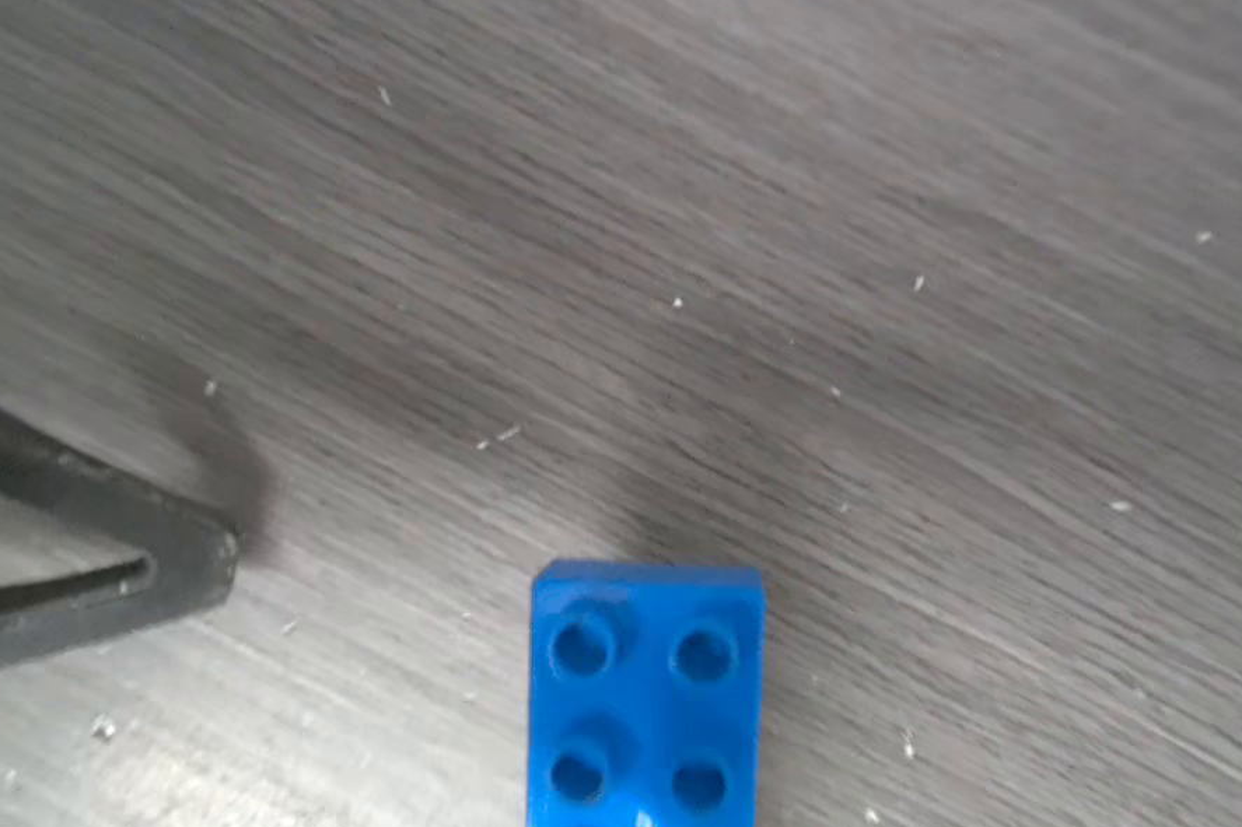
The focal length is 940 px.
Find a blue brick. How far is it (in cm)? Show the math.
Pixel: (643, 635)
Endpoints: (528, 816), (754, 826)
Apparent size = √((754 - 528)² + (826 - 816)²) = 226 px
Physical size ≈ 3.1 cm
Depth = focal length × physical size / apparent size = 940 × 3.1 / 226 = 12.9 cm
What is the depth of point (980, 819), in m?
0.181
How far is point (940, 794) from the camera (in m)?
0.181
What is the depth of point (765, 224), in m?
0.174
